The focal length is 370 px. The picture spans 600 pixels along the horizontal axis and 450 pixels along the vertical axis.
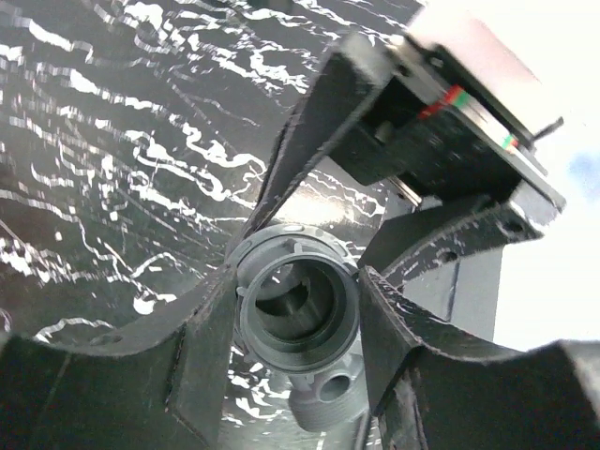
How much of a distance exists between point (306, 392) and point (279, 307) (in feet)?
0.169

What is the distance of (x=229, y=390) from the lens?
0.349 feet

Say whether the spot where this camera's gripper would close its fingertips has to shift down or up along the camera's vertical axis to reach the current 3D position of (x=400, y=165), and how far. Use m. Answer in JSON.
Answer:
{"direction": "up", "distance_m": 0.049}

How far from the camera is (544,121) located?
0.125m

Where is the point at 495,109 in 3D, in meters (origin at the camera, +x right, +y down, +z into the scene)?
(0.068, -0.042, 0.127)

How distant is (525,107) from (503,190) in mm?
30

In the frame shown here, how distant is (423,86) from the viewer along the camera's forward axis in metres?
0.131

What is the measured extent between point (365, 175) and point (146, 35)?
0.362 meters

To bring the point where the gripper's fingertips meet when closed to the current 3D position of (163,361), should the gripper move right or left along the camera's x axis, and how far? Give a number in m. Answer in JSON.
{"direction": "left", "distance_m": 0.019}

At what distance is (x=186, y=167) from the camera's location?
0.379 meters

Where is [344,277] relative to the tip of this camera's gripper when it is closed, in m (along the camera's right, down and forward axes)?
(0.020, 0.001, 0.005)

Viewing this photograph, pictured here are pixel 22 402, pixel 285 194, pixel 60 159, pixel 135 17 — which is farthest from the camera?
pixel 135 17

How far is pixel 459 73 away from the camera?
0.125 metres

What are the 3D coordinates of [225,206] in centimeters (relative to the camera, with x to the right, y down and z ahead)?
(-7.8, -2.2, 37.6)

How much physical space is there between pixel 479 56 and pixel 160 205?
312 mm

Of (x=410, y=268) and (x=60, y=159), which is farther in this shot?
(x=60, y=159)

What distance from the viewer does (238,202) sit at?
382mm

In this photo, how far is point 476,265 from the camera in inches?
16.93

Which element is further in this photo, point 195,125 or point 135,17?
point 135,17

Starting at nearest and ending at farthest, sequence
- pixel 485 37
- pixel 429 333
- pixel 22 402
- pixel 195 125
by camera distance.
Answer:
1. pixel 22 402
2. pixel 429 333
3. pixel 485 37
4. pixel 195 125

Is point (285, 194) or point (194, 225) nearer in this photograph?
point (285, 194)

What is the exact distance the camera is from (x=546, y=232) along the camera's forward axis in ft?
0.425

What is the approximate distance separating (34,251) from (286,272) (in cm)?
26.8

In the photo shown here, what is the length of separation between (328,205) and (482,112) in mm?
285

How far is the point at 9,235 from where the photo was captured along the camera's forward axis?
315 mm

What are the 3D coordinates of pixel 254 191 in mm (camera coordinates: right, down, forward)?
(-50, -39, 391)

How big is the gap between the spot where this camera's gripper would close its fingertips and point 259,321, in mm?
30
